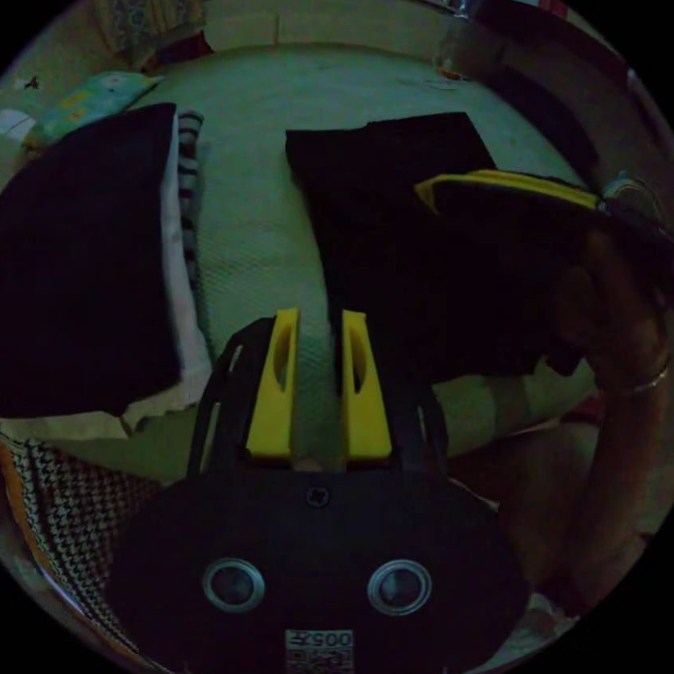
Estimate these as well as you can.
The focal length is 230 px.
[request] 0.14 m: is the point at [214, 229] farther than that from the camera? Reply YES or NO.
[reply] YES
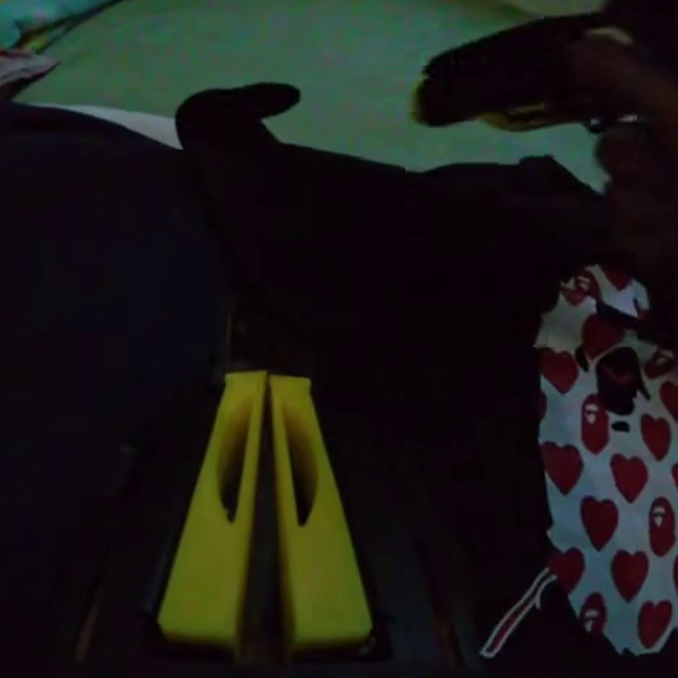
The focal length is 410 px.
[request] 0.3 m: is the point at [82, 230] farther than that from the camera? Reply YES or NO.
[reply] NO
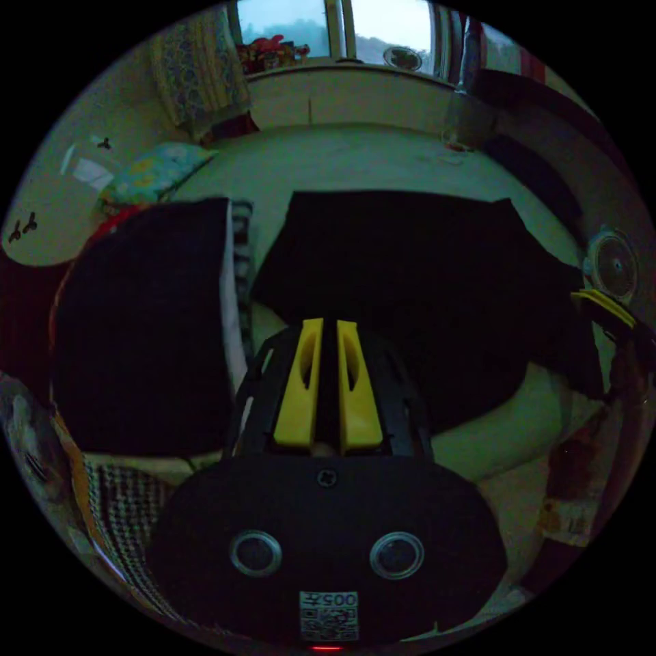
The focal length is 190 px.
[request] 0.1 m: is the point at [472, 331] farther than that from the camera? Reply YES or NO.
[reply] YES
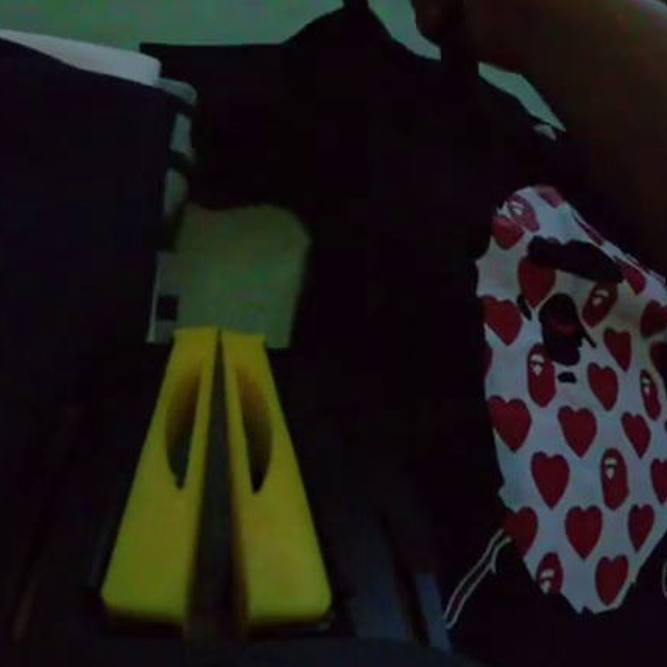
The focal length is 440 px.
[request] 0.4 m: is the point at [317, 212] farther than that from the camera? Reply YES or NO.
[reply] NO
